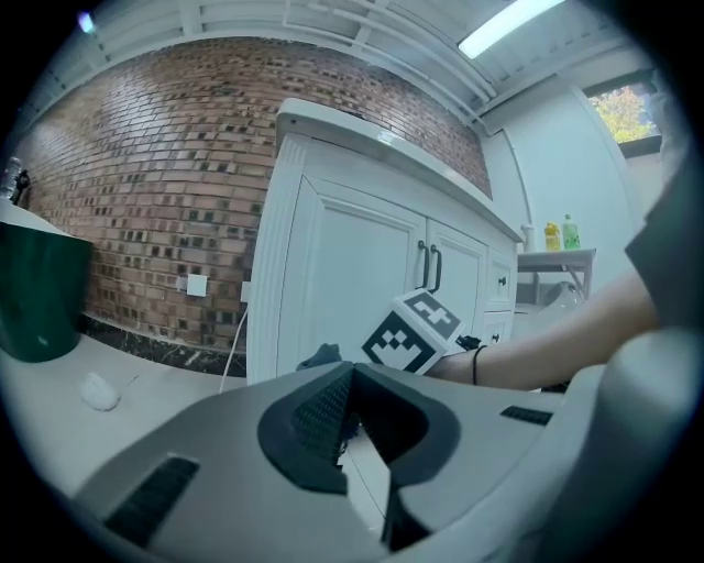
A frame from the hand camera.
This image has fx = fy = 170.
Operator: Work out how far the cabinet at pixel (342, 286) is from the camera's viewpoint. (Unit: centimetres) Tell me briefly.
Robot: I'd estimate 30.3 cm.
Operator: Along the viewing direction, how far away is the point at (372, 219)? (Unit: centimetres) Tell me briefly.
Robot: I'd estimate 32.3 cm.
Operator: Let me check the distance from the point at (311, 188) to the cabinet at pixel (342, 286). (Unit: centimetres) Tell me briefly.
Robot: Roughly 19.0 cm.
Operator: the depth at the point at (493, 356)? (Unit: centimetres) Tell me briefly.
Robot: Roughly 10.7 cm.
